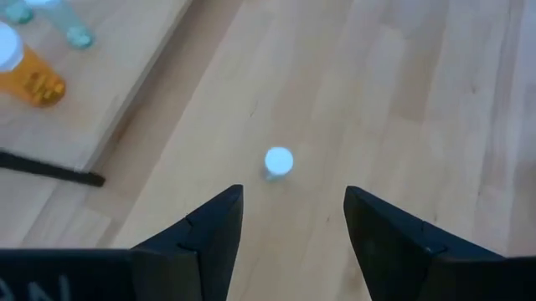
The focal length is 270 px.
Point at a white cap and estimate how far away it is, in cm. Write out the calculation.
Location: (278, 159)
Opposite edges: (278, 147), (278, 176)
Apparent span = 176 - 147 = 29 px
Real span: about 2.7 cm
Distance from the camera = focal length * real span / apparent span = 270 * 2.7 / 29 = 25.1 cm
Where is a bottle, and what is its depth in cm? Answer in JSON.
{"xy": [30, 80], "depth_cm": 22.5}
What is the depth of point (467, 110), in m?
0.369
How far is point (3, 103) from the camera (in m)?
0.250
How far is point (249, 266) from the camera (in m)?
0.284
